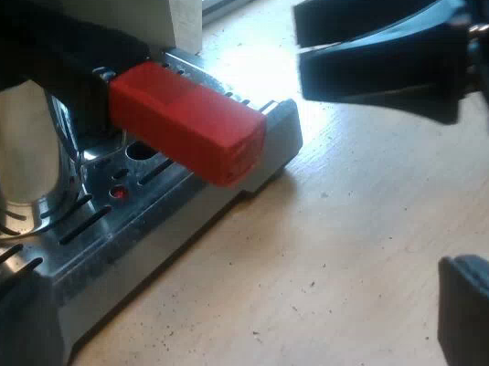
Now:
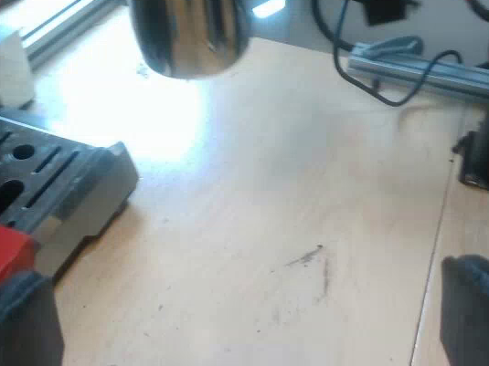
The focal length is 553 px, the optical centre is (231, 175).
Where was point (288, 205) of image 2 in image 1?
[469, 206]
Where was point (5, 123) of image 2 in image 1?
[178, 62]
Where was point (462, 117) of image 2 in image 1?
out of view
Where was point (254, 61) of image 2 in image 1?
hidden
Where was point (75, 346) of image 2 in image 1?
[217, 302]
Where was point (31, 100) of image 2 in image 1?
[197, 54]
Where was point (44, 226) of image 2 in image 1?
hidden
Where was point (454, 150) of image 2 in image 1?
out of view
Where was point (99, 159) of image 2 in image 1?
[269, 112]
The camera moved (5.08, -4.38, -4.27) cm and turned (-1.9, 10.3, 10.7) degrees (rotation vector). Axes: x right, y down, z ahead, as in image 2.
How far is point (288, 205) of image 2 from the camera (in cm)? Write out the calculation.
Same point in image 1: (469, 206)
Lens distortion: small
Without the rotation = (469, 206) rotated by (1.9, -10.3, -10.7) degrees = (359, 153)
Parallax in x = 359 - 288 = 71 px
Pixels from centre = 359 - 231 = 128 px
Depth = (focal length × move right - pixels from centre × move ahead) / parallax = (553 × 5.08 - 128 × (-4.27)) / 71 = (2809.24 - (-546.56)) / 71 = 3355.8 / 71 = 47.3 cm
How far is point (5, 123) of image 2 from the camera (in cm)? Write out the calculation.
Same point in image 1: (178, 62)
Lens distortion: small
Without the rotation = (178, 62) rotated by (1.9, -10.3, -10.7) degrees = (51, 60)
Parallax in y = 60 - 123 = -63 px
Pixels from centre = 60 - 175 = -115 px
Depth = (focal length × move down - pixels from centre × move ahead) / parallax = (553 × (-4.38) - (-115) × (-4.27)) / (-63) = (-2422.14 - 491.05) / (-63) = -2913.19 / (-63) = 46.2 cm
